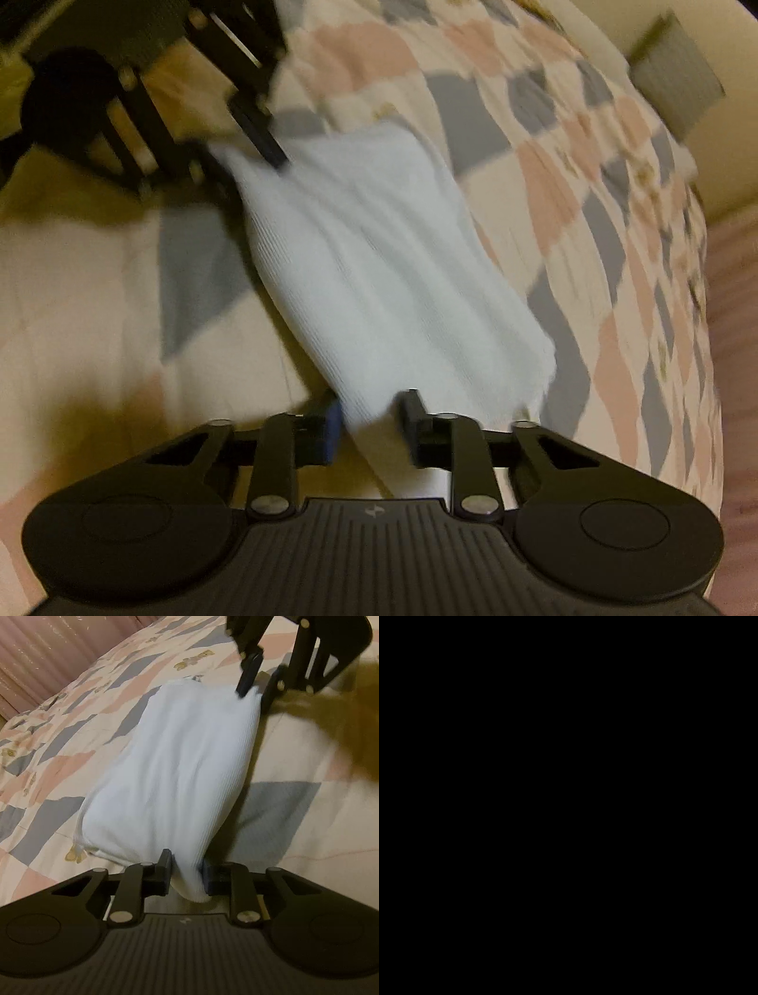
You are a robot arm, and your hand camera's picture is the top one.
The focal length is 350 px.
Prompt: Depth of the quilt at <593, 199> from the viewer? In cm, please. A rough figure will do. Format: JSON
Response: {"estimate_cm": 44}

Prompt: Please report the distance between the lens and the garment at <379, 266>. In cm, please. A rough figure will do. Format: JSON
Response: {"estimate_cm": 16}

Prompt: Is point <207, 494> nearer to the point the photo was taken from than point <575, 205>? Format: JSON
Response: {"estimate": true}

Prompt: With point <101, 436> as zero, what's the depth of point <540, 321>? In cm, please. A rough figure will do. Format: JSON
Response: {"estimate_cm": 17}

Prompt: depth from camera for point <215, 300>
In cm, please. A rough figure will do. Format: JSON
Response: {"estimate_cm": 14}

